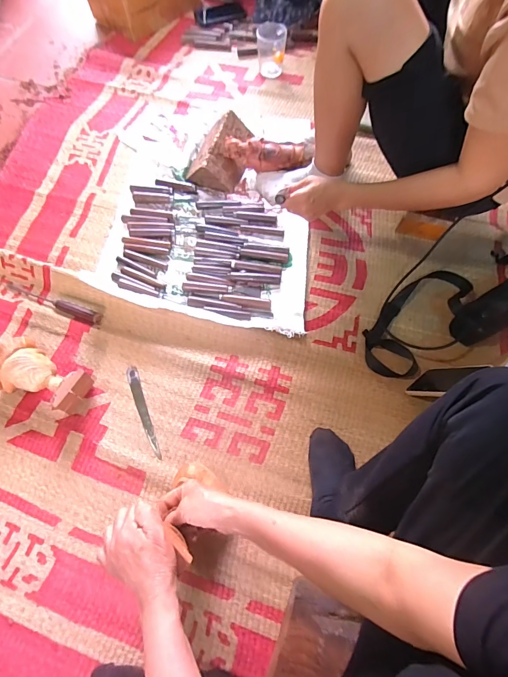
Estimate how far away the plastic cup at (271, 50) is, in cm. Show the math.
Edge pixels: (271, 21), (271, 79)
Real span parallel to the image plane ~ 17.0 cm
Span in the image = 79 - 21 = 58 px
Focal length ~ 360 px
Depth = focal length * real span / span in the image = 360 * 17.0 / 58 = 105.5 cm
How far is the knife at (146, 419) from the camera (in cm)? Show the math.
Edge pixels: (131, 366), (156, 457)
Real span parallel to the image plane ~ 18.8 cm
Span in the image = sqrt((156 - 131)**2 + (457 - 366)**2) = 94 px
Depth = focal length * real span / span in the image = 360 * 18.8 / 94 = 72.0 cm
